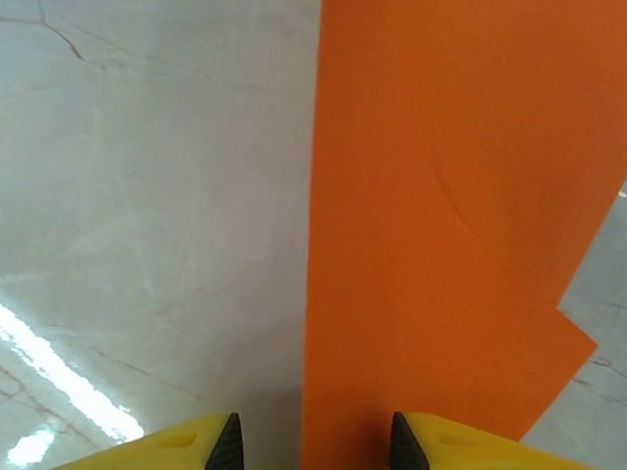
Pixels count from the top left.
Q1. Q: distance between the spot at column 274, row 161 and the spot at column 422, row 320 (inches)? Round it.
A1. 2 in

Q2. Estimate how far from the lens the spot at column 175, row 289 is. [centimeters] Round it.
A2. 10 cm

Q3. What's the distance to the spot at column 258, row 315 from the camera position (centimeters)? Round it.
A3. 10 cm

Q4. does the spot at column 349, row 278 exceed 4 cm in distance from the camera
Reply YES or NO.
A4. YES

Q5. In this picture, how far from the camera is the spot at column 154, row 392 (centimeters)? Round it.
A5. 10 cm

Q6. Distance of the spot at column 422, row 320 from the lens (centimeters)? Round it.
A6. 10 cm

